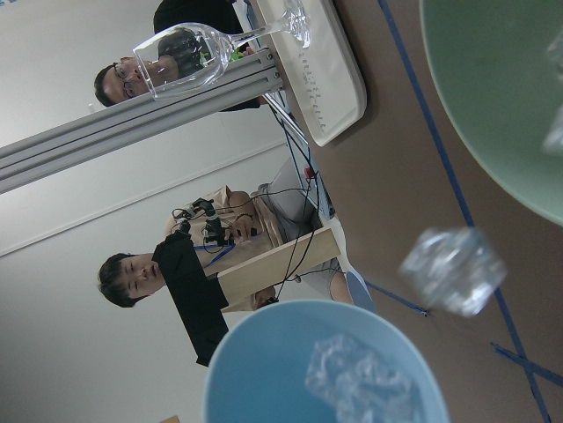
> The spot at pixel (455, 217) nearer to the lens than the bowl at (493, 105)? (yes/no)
No.
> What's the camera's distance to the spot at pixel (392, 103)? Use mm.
358 millimetres.
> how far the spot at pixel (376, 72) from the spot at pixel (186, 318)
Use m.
1.072 metres.
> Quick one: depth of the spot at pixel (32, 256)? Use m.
2.499 metres.
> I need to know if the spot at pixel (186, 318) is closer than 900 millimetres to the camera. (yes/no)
No.
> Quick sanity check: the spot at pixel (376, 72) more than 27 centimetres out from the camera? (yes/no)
Yes.
